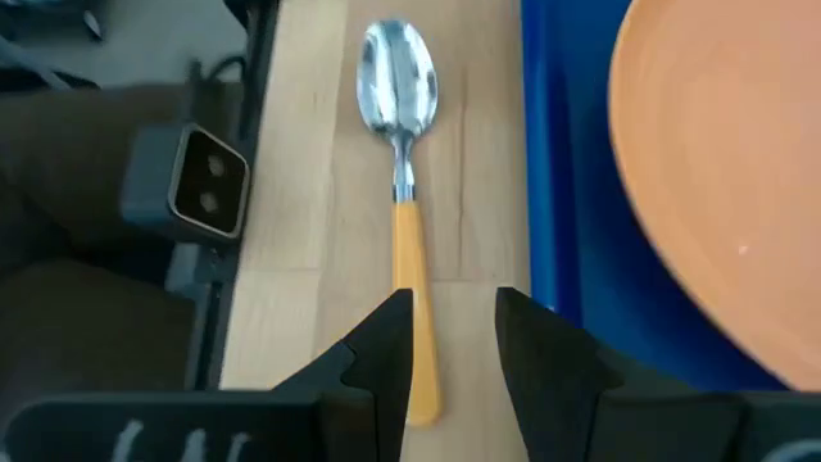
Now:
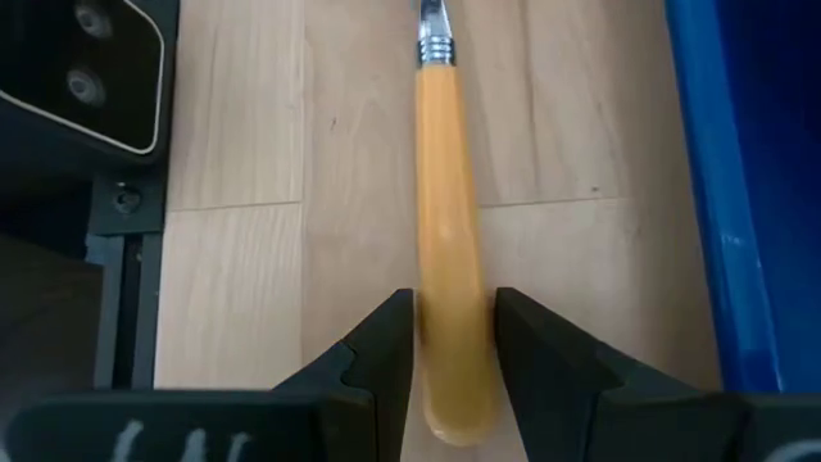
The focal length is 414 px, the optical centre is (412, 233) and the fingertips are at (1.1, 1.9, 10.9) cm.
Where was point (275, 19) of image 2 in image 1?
[313, 160]
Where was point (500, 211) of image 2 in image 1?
[440, 284]
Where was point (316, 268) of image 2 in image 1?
[324, 313]
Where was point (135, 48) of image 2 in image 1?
[233, 175]
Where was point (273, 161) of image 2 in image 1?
[305, 244]
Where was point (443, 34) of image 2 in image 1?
[408, 182]
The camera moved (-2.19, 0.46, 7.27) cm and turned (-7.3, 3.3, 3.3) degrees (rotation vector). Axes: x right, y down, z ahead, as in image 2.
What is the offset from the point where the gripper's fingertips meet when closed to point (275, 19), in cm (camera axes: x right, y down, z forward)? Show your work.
In image 1: (313, 160)
Lens distortion: small
With the camera's turn undone = (313, 160) rotated by (7.3, -3.3, -3.3) degrees = (278, 109)
Shift in y = 109 - 19 = 90 px
Pixels from centre = 109 - 233 = -124 px
Depth = (focal length * move down - pixels from centre * move ahead) / shift = (414 * 0.46 - (-124) * 7.27) / 90 = (190.44 - (-901.48)) / 90 = 1091.92 / 90 = 12.1 cm
Right of the camera = (x - centre x) * depth / focal length = (275 - 412) * 12.1 / 414 = -4.0 cm
Down from the camera = (y - centre y) * depth / focal length = (19 - 233) * 12.1 / 414 = -6.3 cm
Offset = (right, down, depth) - fingertips = (-4.0, -6.3, 12.1) - (1.1, 1.9, 10.9) = (-5.1, -8.2, 1.2) cm
Is that point where the fingertips would close? no
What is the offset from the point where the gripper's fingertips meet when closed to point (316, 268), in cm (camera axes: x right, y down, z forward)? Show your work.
In image 1: (324, 313)
Lens distortion: small
With the camera's turn undone = (324, 313) rotated by (7.3, -3.3, -3.3) degrees = (304, 266)
Shift in x = 304 - 316 = -12 px
Pixels from centre = 304 - 412 = -108 px
Depth = (focal length * move right - pixels from centre * move ahead) / shift = (414 * (-2.19) - (-108) * 7.27) / (-12) = (-906.66 - (-785.16)) / (-12) = -121.5 / (-12) = 10.1 cm
Right of the camera = (x - centre x) * depth / focal length = (316 - 412) * 10.1 / 414 = -2.3 cm
Down from the camera = (y - centre y) * depth / focal length = (268 - 233) * 10.1 / 414 = 0.9 cm
Offset = (right, down, depth) - fingertips = (-2.3, 0.9, 10.1) - (1.1, 1.9, 10.9) = (-3.4, -1.0, -0.8) cm
Is that point where the fingertips would close? maybe
